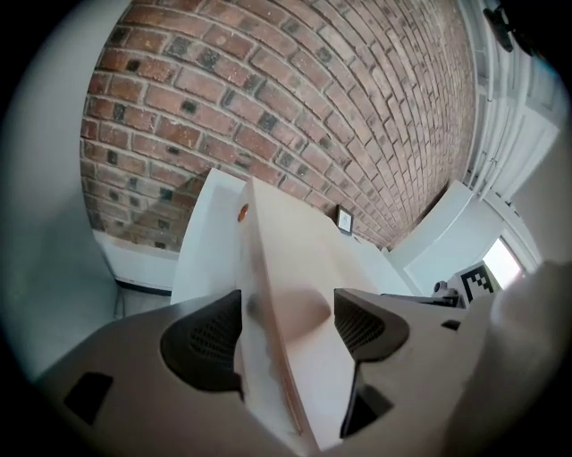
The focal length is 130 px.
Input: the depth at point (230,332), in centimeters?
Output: 6.5cm
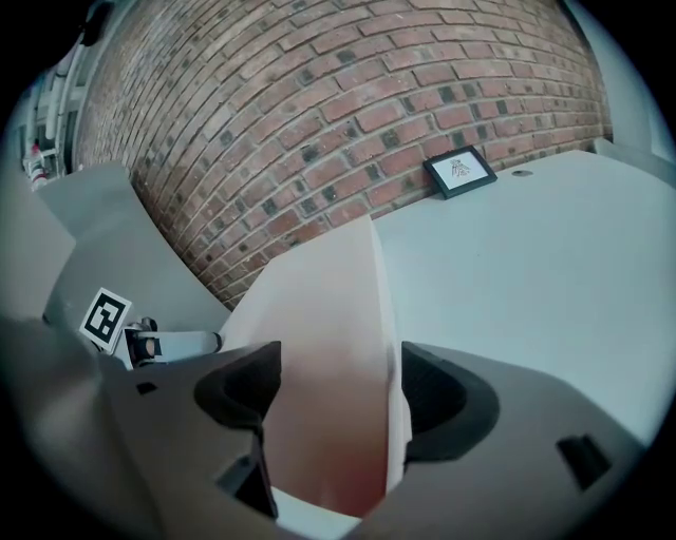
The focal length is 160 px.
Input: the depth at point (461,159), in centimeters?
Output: 28.6cm
